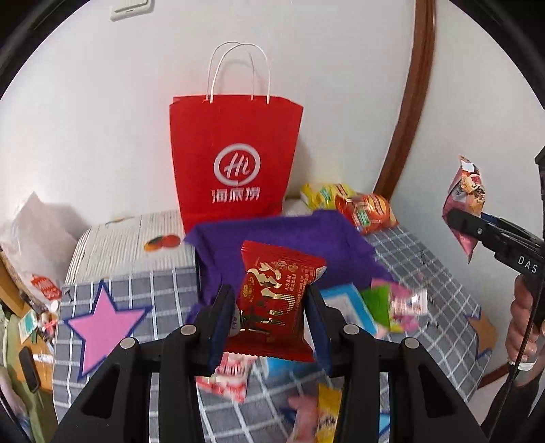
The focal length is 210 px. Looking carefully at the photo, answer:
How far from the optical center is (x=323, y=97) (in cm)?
42.4

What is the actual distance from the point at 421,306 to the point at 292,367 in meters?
0.211

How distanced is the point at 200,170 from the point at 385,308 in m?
0.364

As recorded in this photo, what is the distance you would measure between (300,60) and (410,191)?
1.845ft

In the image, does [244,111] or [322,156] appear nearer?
[244,111]

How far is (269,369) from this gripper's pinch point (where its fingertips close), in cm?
12.9

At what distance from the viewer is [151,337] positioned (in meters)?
0.244

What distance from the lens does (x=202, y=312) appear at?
0.292ft

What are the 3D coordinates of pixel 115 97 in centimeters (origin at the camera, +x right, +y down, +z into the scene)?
(-30.0, -27.2, 25.7)

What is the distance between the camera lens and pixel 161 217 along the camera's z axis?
46.2cm

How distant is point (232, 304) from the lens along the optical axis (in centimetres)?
10.4

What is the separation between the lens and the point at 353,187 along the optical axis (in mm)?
682

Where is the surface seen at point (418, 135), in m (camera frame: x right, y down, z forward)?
(0.508, -0.342, 0.514)

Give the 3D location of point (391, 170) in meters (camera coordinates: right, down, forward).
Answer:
(0.446, -0.239, 0.638)

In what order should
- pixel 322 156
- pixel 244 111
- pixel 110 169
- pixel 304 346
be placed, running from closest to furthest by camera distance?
pixel 304 346
pixel 244 111
pixel 110 169
pixel 322 156

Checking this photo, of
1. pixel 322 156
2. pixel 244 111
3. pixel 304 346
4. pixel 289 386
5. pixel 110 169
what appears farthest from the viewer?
pixel 322 156

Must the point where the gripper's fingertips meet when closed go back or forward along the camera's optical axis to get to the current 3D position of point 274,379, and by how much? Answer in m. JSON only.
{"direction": "forward", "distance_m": 0.096}

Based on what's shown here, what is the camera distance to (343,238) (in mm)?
441

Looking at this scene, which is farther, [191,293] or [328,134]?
[328,134]

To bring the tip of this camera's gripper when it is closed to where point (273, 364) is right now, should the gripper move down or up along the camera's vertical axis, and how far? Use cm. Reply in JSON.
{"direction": "down", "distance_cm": 10.6}

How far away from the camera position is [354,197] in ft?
1.620

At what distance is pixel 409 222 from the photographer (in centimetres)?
64.2

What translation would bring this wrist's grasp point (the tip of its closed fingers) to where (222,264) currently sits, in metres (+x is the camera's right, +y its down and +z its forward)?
(-0.083, 0.015, 0.237)

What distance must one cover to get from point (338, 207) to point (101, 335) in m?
0.565

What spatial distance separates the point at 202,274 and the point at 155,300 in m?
0.092

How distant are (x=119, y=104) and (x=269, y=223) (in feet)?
1.351

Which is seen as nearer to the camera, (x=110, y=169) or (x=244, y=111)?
(x=244, y=111)
